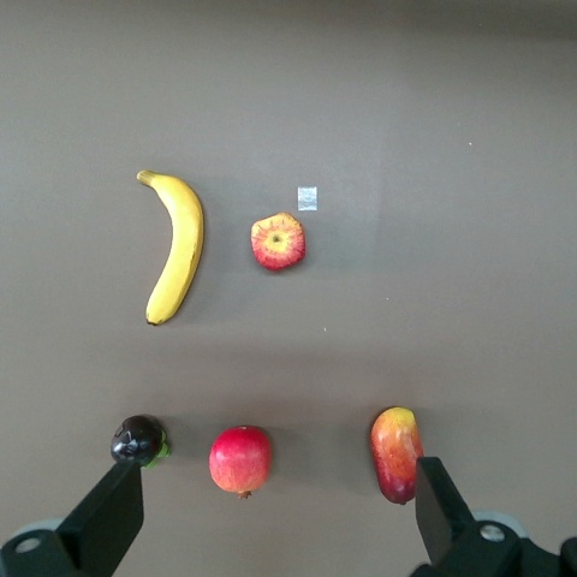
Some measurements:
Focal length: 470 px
Operator: Someone wants to drag the apple at (279, 241) to the banana at (176, 248). Do they drag it right or left in the picture?
Robot: left
Operator: Which vertical direction in image space decreases the gripper's distance from the apple at (279, 241)?
Robot: up
